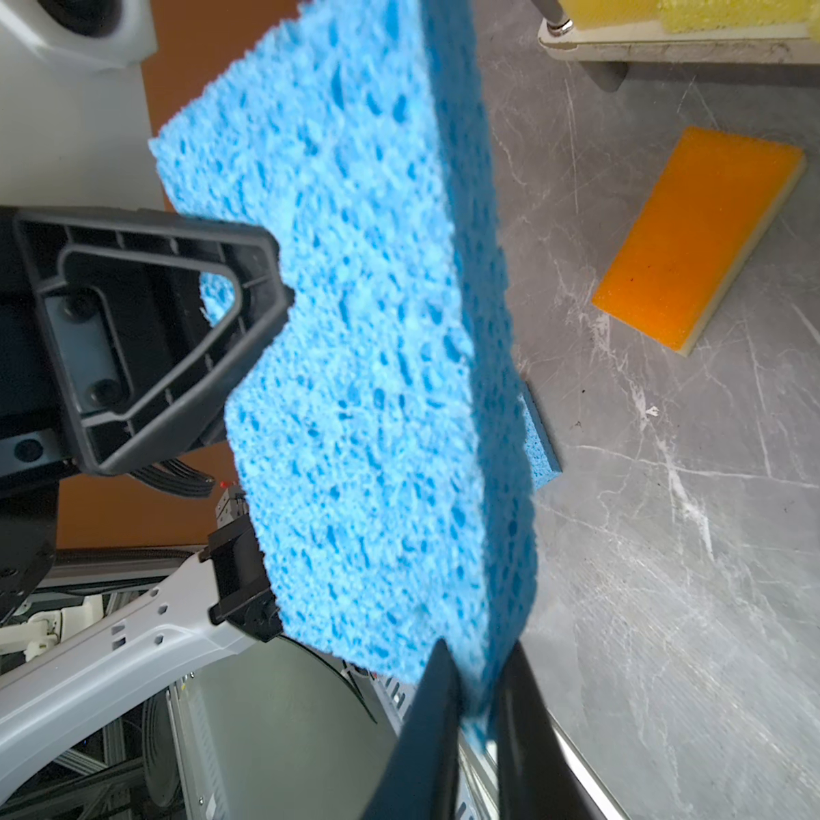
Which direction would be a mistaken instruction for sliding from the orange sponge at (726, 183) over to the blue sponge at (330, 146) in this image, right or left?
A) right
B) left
A
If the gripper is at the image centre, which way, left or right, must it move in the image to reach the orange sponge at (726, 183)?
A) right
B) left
A
